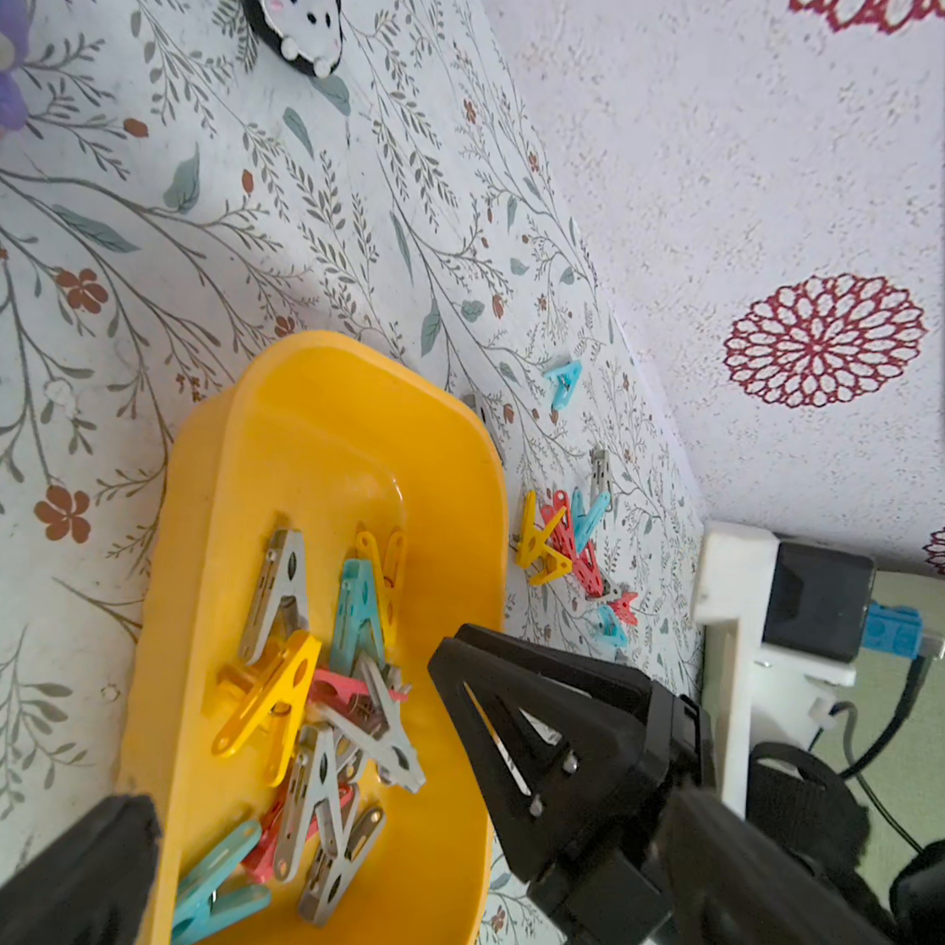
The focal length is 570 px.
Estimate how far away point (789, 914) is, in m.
0.071
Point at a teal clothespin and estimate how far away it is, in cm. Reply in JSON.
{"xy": [206, 907], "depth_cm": 21.6}
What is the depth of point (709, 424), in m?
0.722
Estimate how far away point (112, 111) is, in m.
0.220
